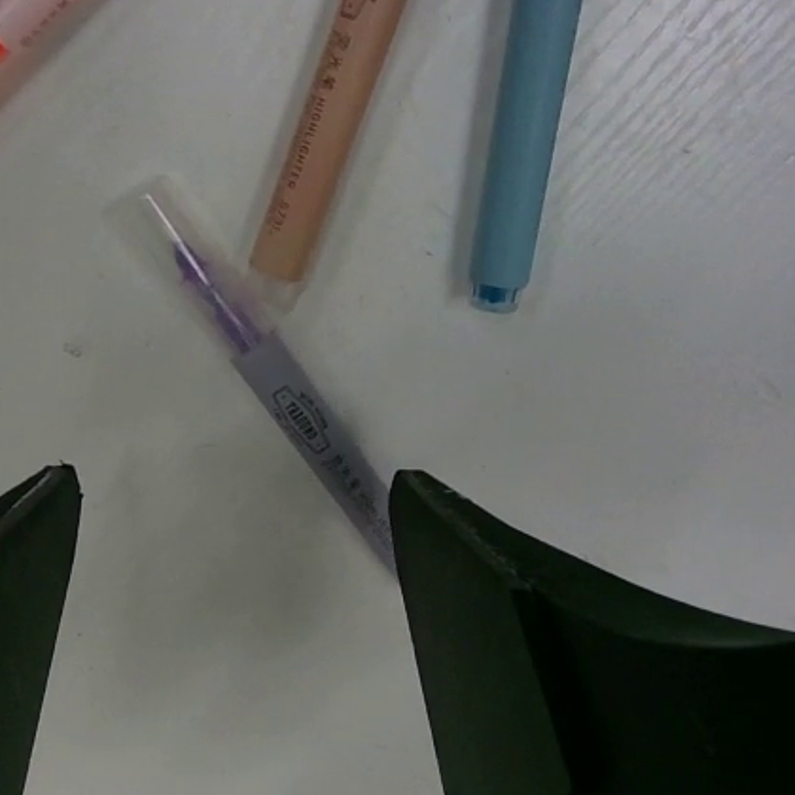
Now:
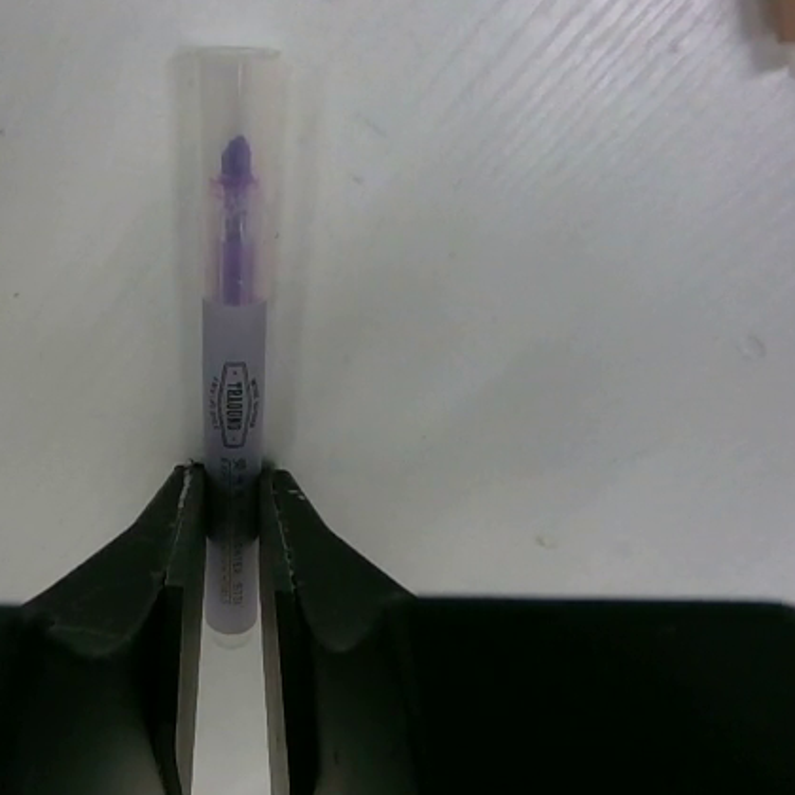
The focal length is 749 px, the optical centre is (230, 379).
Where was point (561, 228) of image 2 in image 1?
[590, 290]
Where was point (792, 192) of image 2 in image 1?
[785, 260]
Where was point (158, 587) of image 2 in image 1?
on the gripper
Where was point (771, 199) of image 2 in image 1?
[768, 267]
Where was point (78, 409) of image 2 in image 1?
[184, 439]
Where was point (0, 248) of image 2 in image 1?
[129, 306]
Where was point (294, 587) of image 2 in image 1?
on the gripper
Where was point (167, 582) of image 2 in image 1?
on the gripper
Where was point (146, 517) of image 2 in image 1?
on the gripper
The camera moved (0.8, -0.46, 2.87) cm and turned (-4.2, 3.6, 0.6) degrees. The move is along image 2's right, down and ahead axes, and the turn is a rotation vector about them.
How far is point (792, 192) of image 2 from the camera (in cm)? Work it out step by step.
In image 1: (785, 260)
Lens distortion: too large to triangulate
Depth by eye ≈ 11.8 cm
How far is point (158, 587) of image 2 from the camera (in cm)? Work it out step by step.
In image 1: it moves with the camera, so can't triangulate
Depth by eye ≈ 8.5 cm
